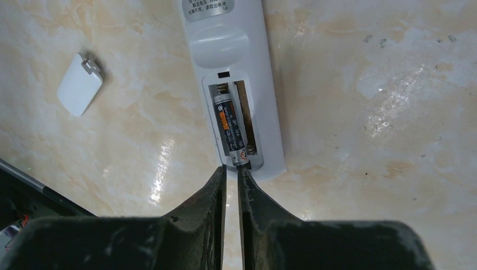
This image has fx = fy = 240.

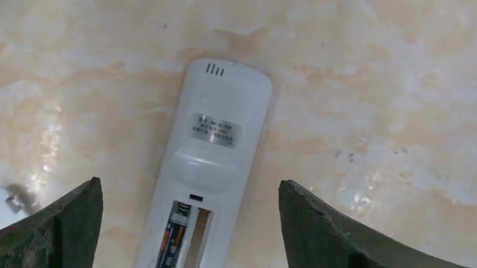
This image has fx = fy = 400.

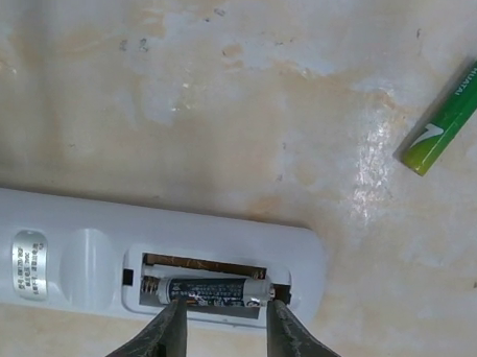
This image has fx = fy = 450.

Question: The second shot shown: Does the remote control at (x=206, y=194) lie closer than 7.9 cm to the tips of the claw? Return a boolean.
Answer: true

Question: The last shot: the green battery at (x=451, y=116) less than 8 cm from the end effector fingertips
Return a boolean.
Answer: false

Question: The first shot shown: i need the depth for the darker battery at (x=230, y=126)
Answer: 13.9 cm

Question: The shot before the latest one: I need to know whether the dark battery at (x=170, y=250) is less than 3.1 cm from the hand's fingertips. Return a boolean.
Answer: false

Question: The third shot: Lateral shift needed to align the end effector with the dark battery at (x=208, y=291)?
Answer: 0.7 cm to the left

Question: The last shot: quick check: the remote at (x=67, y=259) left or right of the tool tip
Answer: left

